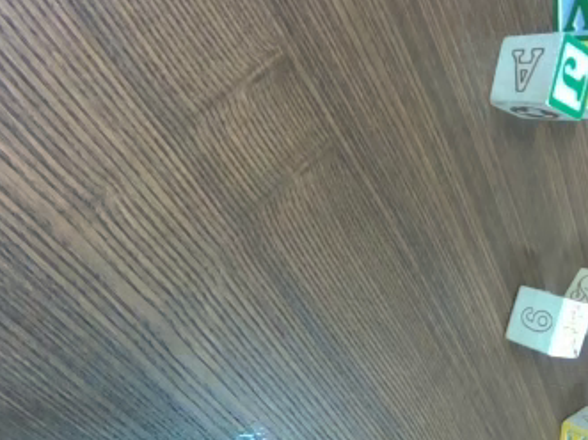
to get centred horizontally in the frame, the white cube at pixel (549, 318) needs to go left.
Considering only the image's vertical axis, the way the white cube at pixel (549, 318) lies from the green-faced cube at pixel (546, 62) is down.
